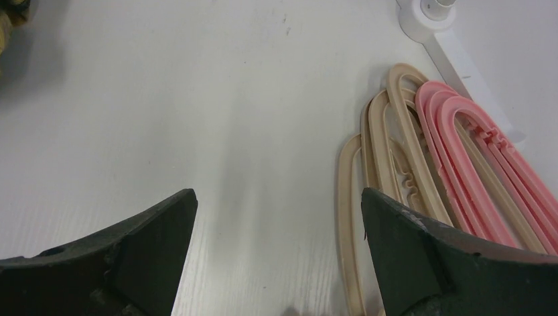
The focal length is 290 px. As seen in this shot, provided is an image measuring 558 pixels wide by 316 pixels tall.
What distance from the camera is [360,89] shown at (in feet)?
1.058

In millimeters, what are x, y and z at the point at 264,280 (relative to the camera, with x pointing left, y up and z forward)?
(13, -111, 262)

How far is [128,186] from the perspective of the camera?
263 millimetres

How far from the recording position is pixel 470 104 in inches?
12.22

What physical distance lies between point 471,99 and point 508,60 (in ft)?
0.339

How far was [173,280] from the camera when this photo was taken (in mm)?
118

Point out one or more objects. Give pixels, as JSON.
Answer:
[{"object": "beige hangers", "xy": [388, 137]}]

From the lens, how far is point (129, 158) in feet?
0.880

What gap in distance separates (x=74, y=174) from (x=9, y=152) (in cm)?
5.5

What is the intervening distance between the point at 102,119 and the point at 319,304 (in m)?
0.266

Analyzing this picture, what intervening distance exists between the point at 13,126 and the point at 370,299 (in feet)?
1.180

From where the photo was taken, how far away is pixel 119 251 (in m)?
0.080

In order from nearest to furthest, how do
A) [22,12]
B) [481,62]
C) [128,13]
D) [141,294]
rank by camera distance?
[141,294] → [22,12] → [128,13] → [481,62]

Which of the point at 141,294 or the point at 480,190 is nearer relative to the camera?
the point at 141,294

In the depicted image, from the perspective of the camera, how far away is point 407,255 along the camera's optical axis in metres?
0.096

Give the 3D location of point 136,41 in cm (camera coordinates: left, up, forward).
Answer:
(14.5, 11.9, 29.6)

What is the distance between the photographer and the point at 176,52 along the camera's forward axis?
0.982 feet
